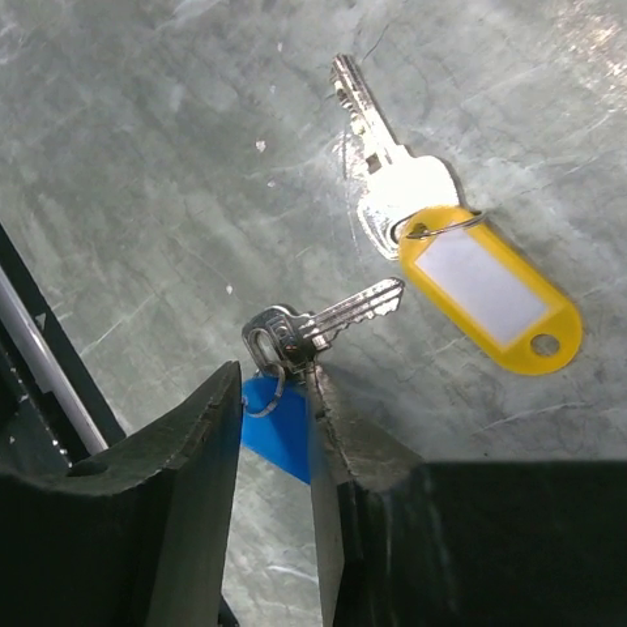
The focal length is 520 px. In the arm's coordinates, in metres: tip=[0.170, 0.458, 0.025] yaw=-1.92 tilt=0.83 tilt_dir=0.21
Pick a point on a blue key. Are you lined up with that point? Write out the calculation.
Blue key: pixel (338, 315)
Where the gripper would land if it went straight down: (280, 370)
Offset right in the image ≈ 0.017 m
Offset up in the image ≈ 0.018 m
Image right, in the arm's axes = (cos(yaw), sin(yaw)) = (cos(-1.92), sin(-1.92)) = (-0.342, -0.940)
Image up, in the arm's axes = (-sin(yaw), cos(yaw)) = (0.940, -0.342)
Move = offset right * image right + offset up * image up = 0.017 * (-0.342, -0.940) + 0.018 * (0.940, -0.342) = (0.011, -0.022) m
Target = tip + move = (0.170, 0.458) + (0.011, -0.022) = (0.181, 0.436) m
Distance to move = sqrt(0.011^2 + (-0.022)^2) = 0.025 m
Lined up (within 0.02 m)? 0.025 >= 0.02, so no
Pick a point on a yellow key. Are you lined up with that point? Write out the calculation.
Yellow key: pixel (383, 162)
Where the gripper would land if it went straight down: (280, 370)
Offset right in the image ≈ 0.029 m
Offset up in the image ≈ 0.058 m
Image right, in the arm's axes = (cos(yaw), sin(yaw)) = (cos(-1.92), sin(-1.92)) = (-0.342, -0.940)
Image up, in the arm's axes = (-sin(yaw), cos(yaw)) = (0.940, -0.342)
Move = offset right * image right + offset up * image up = 0.029 * (-0.342, -0.940) + 0.058 * (0.940, -0.342) = (0.045, -0.047) m
Target = tip + move = (0.170, 0.458) + (0.045, -0.047) = (0.215, 0.411) m
Distance to move = sqrt(0.045^2 + (-0.047)^2) = 0.065 m
Lined up (within 0.02 m)? 0.065 >= 0.02, so no
